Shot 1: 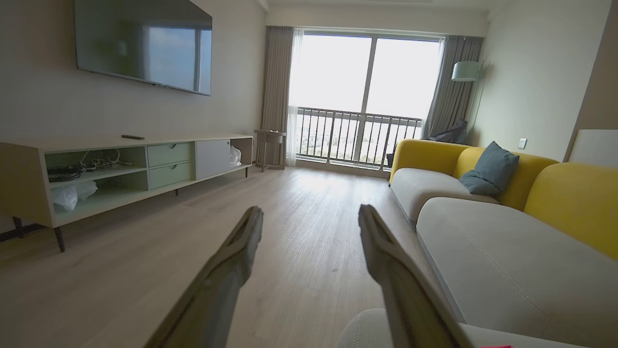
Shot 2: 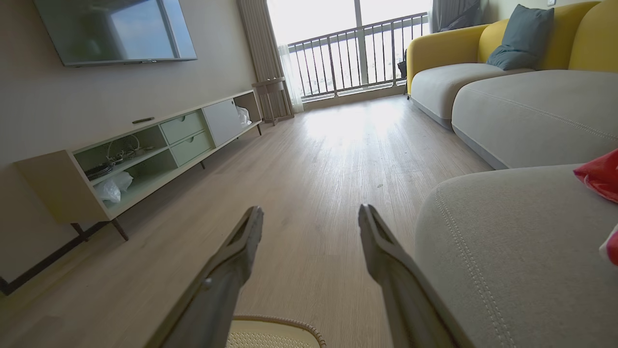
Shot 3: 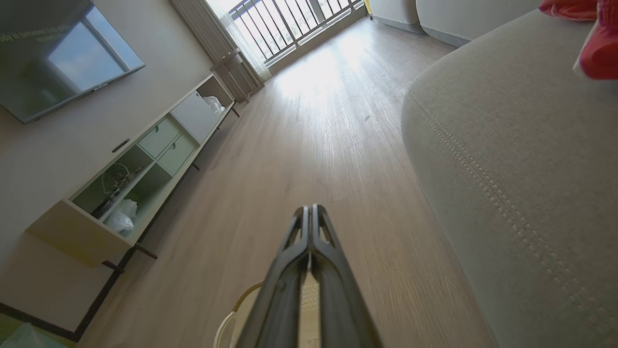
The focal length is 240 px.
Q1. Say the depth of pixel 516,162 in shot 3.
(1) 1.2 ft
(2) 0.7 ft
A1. (2)

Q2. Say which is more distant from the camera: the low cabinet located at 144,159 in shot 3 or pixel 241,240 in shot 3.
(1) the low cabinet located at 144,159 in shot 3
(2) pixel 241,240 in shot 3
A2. (1)

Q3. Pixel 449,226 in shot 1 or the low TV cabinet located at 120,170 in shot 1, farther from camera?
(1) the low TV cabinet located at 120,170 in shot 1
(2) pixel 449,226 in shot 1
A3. (1)

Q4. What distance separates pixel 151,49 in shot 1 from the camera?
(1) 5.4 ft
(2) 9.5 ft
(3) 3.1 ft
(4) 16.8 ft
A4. (1)

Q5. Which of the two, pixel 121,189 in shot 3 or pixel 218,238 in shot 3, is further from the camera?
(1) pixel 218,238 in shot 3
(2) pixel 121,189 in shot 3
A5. (2)

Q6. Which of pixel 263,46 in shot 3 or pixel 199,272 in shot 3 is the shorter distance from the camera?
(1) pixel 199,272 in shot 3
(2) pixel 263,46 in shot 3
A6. (1)

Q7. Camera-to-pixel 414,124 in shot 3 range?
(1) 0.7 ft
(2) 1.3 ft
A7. (2)

